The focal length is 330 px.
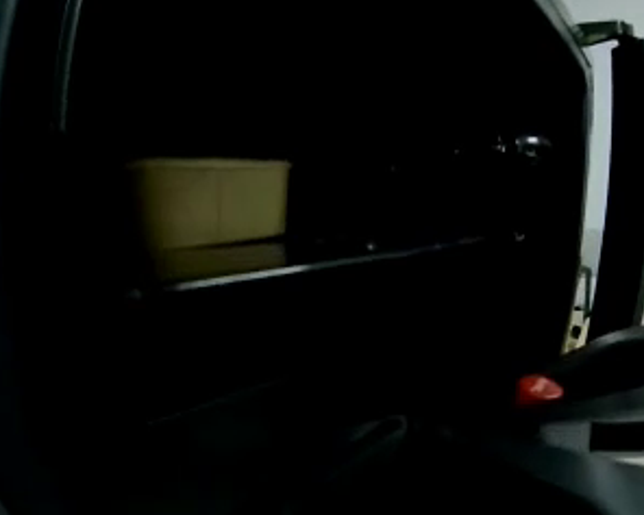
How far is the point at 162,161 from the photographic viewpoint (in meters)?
0.167

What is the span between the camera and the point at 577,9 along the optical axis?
1375 millimetres

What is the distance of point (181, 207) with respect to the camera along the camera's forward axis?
0.179 metres

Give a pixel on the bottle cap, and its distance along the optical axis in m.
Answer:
(540, 390), 0.149 m

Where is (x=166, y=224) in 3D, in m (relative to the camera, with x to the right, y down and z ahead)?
(-0.084, -0.017, 0.176)

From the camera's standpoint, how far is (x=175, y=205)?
177 millimetres

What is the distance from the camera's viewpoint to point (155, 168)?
0.543 feet

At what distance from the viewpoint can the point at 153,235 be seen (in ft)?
0.572

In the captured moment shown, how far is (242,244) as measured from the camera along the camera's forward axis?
199mm

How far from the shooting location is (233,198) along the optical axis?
7.71 inches
